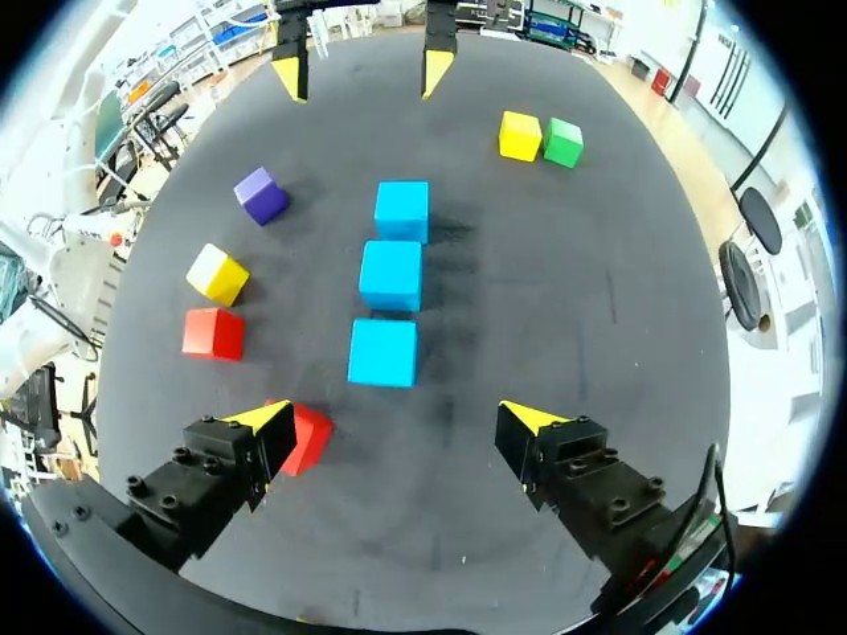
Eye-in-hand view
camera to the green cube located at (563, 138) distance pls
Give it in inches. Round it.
roughly 7 in

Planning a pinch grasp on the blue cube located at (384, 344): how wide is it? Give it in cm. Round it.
roughly 3 cm

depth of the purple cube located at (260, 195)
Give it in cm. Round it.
roughly 17 cm

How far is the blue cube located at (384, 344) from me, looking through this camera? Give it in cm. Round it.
roughly 13 cm

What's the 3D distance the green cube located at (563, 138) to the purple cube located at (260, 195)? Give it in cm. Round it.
roughly 24 cm

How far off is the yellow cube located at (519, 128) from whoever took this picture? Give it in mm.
roughly 172 mm

